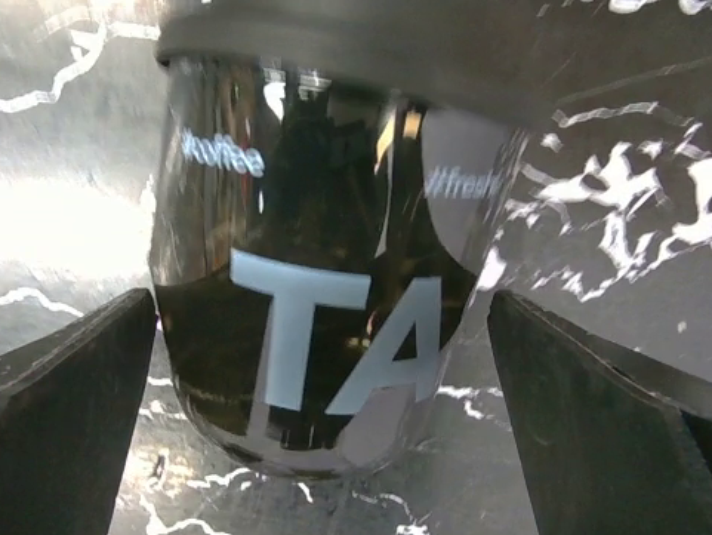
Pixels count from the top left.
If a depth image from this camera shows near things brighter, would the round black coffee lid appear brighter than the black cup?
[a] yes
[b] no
b
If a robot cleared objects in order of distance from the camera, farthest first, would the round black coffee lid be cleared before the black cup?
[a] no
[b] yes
b
